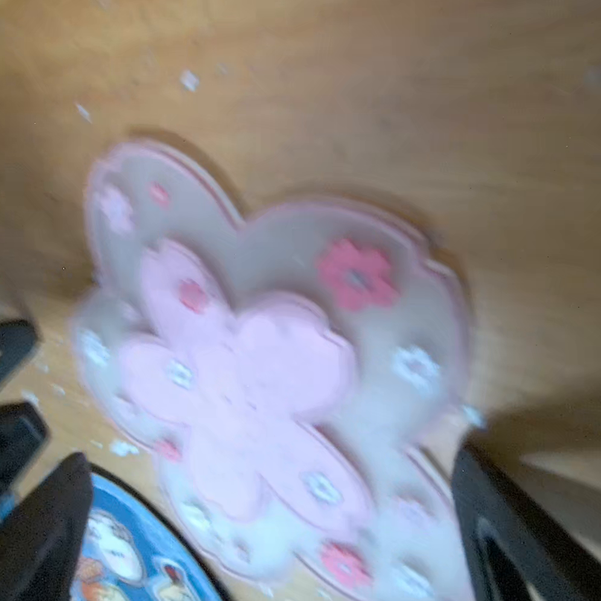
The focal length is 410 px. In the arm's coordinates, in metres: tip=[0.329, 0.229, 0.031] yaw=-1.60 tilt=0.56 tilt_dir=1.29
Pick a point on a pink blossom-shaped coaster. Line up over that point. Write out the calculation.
Pink blossom-shaped coaster: at (285, 358)
Where the gripper would land: (305, 407)
Offset right in the image ≈ -0.007 m
Offset up in the image ≈ 0.013 m
Image right, in the arm's axes = (cos(yaw), sin(yaw)) = (cos(-1.60), sin(-1.60)) = (-0.029, -1.000)
Image up, in the arm's axes = (-sin(yaw), cos(yaw)) = (1.000, -0.029)
Move = offset right × image right + offset up × image up = -0.007 × (-0.029, -1.000) + 0.013 × (1.000, -0.029) = (0.013, 0.007) m
Target = tip + move = (0.329, 0.229) + (0.013, 0.007) = (0.342, 0.236) m
Distance to move = √(0.013² + 0.007²) = 0.015 m
Already lined up (within 0.02 m)? 0.015 < 0.02, so yes
